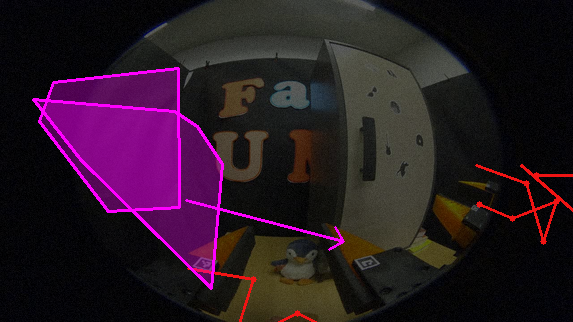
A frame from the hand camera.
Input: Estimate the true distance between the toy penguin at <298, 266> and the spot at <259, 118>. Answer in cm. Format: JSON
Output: {"value_cm": 79.9}
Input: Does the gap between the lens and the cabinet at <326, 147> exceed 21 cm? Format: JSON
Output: {"value": true}
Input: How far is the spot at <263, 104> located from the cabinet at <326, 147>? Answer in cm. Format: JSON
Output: {"value_cm": 53.8}
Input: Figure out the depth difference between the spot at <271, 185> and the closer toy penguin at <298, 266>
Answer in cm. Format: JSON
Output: {"value_cm": 37.1}
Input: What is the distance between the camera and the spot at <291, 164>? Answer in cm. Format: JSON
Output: {"value_cm": 72.4}
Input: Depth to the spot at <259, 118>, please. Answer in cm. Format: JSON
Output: {"value_cm": 74.0}
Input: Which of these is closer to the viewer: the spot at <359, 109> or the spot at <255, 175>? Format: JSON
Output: {"value": "spot at <359, 109>"}
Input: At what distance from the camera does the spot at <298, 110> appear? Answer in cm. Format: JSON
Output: {"value_cm": 74.8}
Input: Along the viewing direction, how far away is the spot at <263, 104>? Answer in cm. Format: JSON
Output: {"value_cm": 74.5}
